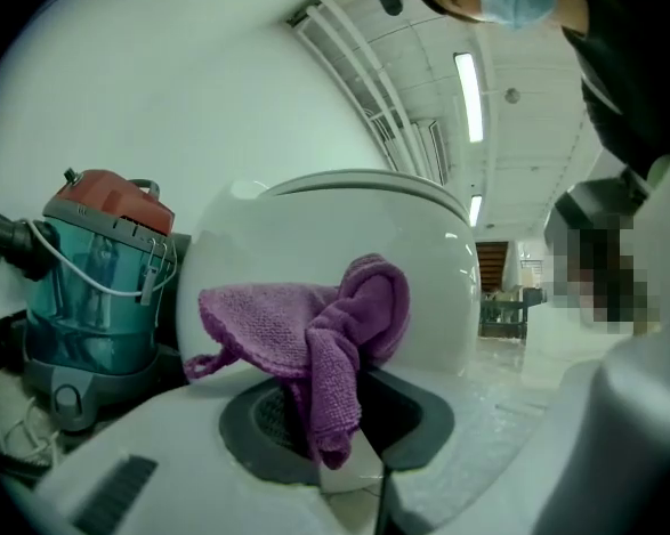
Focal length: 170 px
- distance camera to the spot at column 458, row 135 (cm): 181.7
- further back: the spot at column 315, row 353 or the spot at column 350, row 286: spot at column 350, row 286
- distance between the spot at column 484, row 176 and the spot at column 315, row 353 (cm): 396.4
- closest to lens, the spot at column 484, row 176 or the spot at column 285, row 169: spot at column 285, row 169
